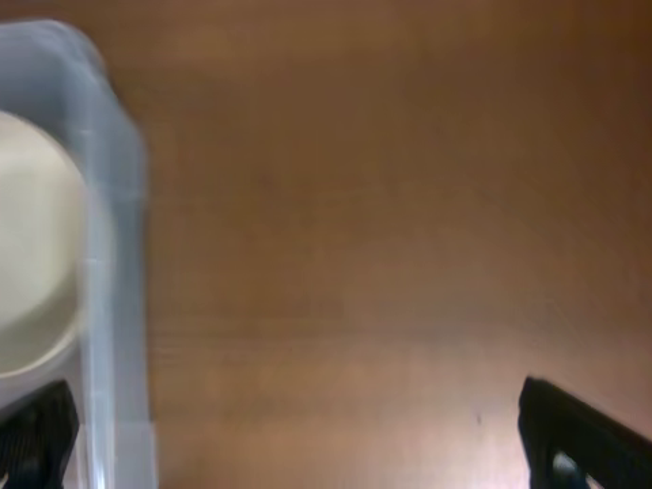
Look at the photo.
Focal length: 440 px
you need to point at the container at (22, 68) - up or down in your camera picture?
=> up
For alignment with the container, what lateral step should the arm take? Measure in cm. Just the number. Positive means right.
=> -19.6
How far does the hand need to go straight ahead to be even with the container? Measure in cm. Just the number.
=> 27.1
